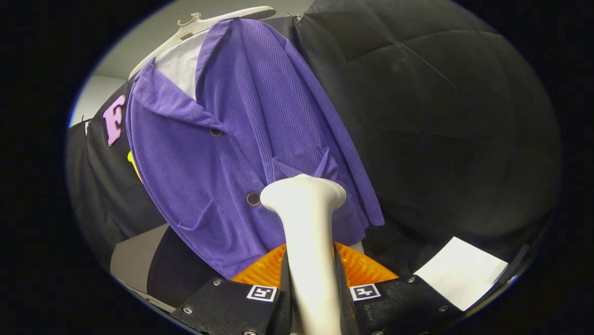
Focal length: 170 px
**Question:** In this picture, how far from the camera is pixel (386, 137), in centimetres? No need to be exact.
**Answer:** 64 centimeters

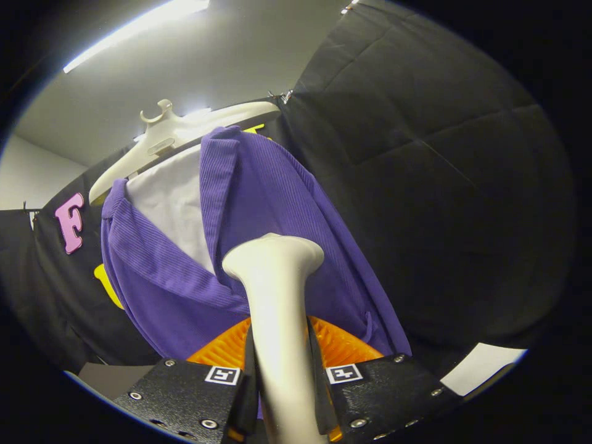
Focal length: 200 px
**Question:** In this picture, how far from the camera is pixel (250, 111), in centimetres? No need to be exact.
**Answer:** 30 centimeters

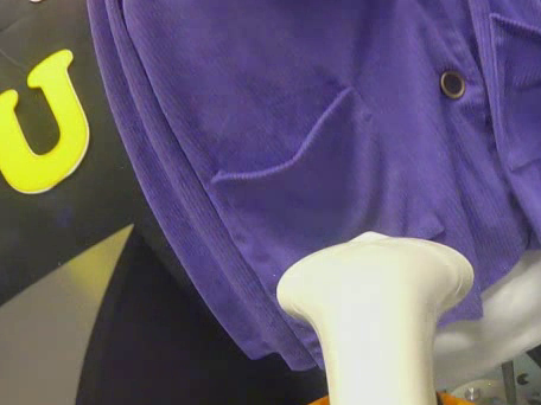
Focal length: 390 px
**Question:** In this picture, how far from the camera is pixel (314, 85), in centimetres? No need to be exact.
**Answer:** 26 centimeters

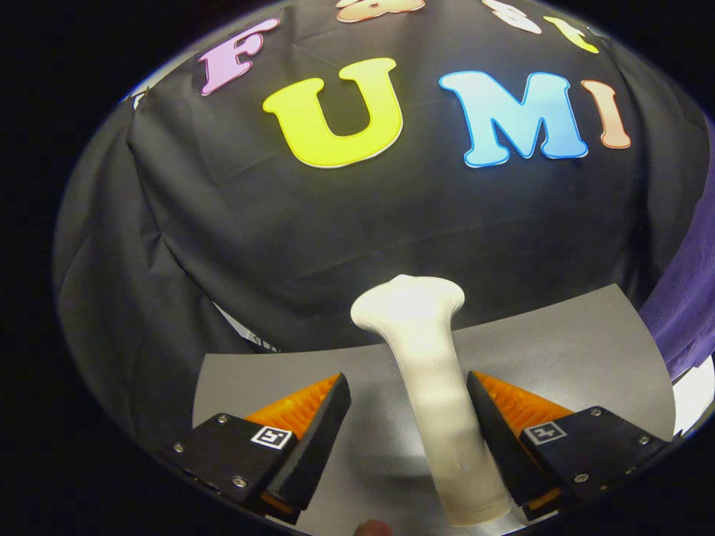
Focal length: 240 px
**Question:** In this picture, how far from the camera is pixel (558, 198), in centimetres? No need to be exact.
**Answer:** 45 centimeters

